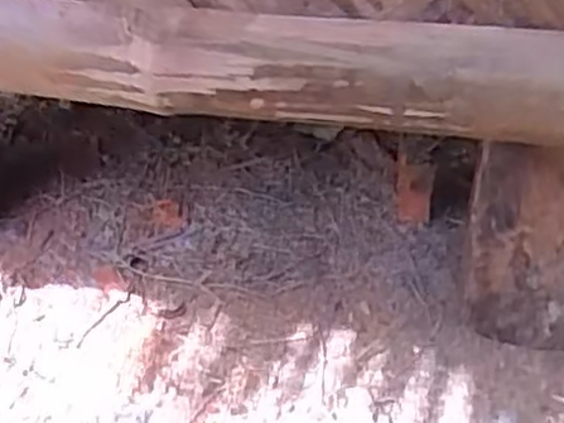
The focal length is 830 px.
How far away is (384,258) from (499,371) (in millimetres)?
165

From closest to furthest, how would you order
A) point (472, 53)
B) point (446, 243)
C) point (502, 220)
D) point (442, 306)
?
point (472, 53)
point (502, 220)
point (442, 306)
point (446, 243)

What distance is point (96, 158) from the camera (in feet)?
3.244

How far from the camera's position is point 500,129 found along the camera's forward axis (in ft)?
1.814

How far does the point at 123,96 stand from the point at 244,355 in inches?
11.35

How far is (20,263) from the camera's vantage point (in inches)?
34.11

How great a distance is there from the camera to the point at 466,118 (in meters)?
0.547

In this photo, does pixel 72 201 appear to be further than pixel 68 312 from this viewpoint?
Yes

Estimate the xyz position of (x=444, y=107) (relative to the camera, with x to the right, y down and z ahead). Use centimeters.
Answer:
(10.2, -6.6, 54.2)

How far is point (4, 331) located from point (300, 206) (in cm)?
33.9

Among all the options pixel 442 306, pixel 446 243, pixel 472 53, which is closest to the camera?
pixel 472 53

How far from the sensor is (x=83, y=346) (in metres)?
0.768

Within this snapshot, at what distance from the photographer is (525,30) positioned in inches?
20.76

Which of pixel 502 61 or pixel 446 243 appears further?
pixel 446 243

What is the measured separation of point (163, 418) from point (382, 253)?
11.51 inches

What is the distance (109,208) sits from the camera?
92.8 cm

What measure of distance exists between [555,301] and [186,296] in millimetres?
332

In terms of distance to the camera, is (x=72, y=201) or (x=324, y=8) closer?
(x=324, y=8)

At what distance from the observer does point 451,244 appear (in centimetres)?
89.5

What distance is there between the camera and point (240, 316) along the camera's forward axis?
2.639 ft

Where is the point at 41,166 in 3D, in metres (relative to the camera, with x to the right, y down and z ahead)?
(-0.287, -0.054, 0.967)

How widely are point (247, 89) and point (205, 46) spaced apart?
0.041m

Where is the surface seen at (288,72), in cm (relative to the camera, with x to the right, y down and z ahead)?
(0.4, -9.1, 55.0)
